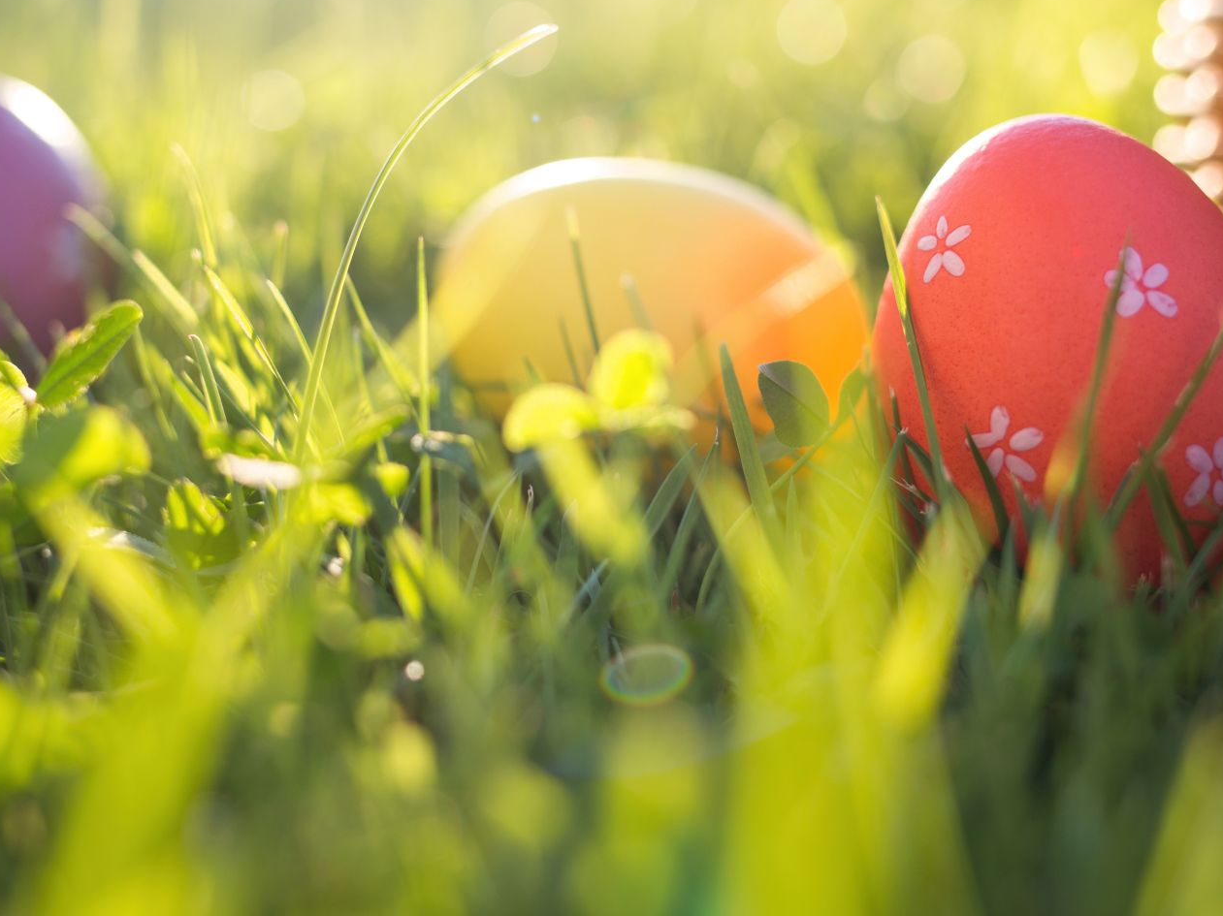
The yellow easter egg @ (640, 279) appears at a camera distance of 21.7 cm.
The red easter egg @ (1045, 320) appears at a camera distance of 17.3 cm.
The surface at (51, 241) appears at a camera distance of 23.7 cm.
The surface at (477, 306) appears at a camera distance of 21.9 cm.
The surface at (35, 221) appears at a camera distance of 23.7 cm.
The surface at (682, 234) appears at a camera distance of 21.9 cm.
